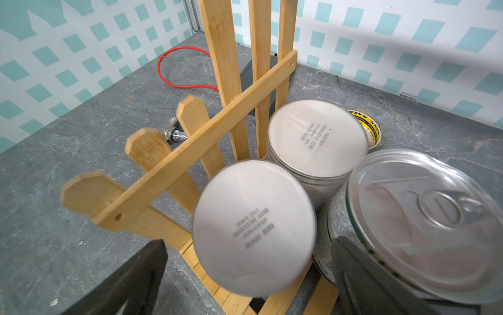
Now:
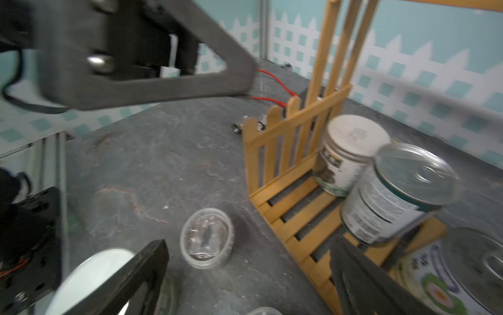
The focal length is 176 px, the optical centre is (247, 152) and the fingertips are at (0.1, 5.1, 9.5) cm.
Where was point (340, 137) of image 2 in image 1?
[288, 148]
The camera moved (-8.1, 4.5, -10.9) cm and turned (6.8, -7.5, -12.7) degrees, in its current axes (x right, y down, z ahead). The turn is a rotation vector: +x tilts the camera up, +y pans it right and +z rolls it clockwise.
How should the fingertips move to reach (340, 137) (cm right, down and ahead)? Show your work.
Match in image 1: (288, 148)
Lens distortion: small
With the camera's turn undone = (288, 148) rotated by (-6.8, 7.5, 12.7) degrees = (311, 181)
Parallax in y = 181 − 137 = 44 px
Pixels from centre = 181 − 152 = 29 px
Depth = (focal length × move down − pixels from centre × move ahead) / parallax = (176 × 4.5 − 29 × (-10.9)) / 44 = (792 − (-316.1)) / 44 = 1108.1 / 44 = 25.2 cm
Right of the camera = (x − centre x) × depth / focal length = (340 − 247) × 25.2 / 176 = 13.3 cm
Down from the camera = (y − centre y) × depth / focal length = (137 − 152) × 25.2 / 176 = -2.1 cm
From the fingertips = (right, down, depth) − fingertips = (13.3, -2.1, 25.2) − (0.1, 5.1, 9.5) = (13.2, -7.2, 15.7) cm
If I closed now, would that point be between the fingertips? no
